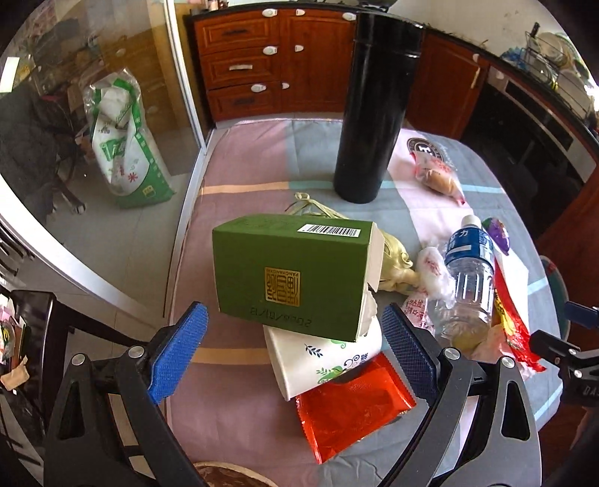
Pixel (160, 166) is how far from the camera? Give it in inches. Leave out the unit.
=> 33.9
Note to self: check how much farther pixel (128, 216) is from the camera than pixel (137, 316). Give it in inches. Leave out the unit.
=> 17.9
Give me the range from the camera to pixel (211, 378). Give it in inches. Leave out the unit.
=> 7.0
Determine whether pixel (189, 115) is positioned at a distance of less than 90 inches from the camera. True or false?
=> True.
